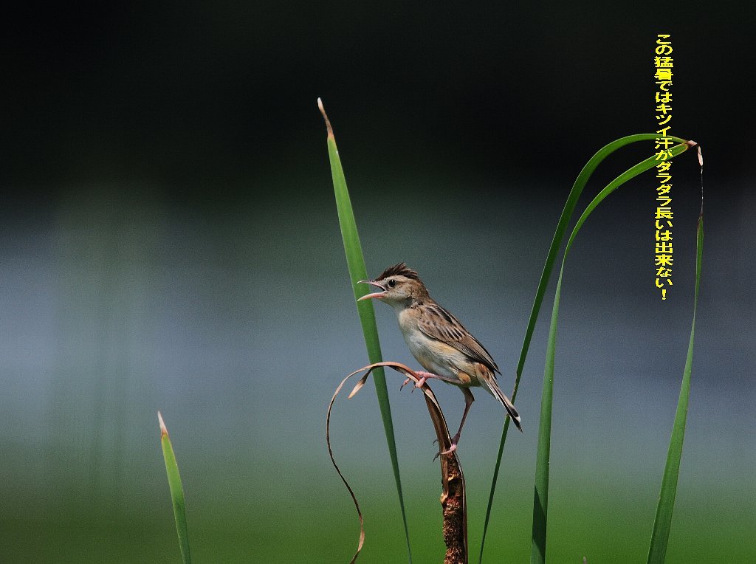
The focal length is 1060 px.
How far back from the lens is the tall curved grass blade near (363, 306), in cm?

Approximately 44.1 cm.

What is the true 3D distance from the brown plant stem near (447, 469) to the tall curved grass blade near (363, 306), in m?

I get 0.076 m.

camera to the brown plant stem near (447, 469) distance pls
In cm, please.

It's about 43.8 cm away.

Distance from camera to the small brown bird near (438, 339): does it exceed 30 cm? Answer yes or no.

Yes.

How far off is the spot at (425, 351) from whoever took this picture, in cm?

Close to 55.2 cm.

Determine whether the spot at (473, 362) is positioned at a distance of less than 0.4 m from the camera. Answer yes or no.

No.

